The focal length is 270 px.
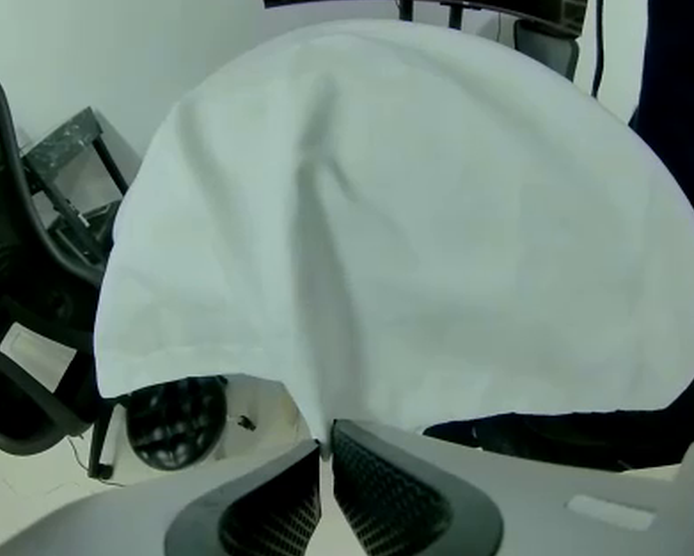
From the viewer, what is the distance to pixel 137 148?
1.038 metres

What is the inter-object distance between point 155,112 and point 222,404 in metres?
1.277

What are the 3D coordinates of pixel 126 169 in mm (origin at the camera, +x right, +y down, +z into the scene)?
(-1127, -584, 1092)

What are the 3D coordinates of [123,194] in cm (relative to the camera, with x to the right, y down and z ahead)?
(-117.8, -46.6, 113.3)

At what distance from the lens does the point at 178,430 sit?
0.575 metres

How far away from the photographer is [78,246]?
832 mm

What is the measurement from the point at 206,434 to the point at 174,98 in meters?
1.339

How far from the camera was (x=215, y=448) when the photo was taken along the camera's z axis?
58.3cm

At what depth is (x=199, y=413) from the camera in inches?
24.06

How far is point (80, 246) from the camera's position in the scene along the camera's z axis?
832 millimetres

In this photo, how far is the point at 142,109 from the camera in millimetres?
922

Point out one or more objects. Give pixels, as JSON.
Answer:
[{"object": "fabric", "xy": [409, 221]}]

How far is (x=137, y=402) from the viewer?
61.7cm
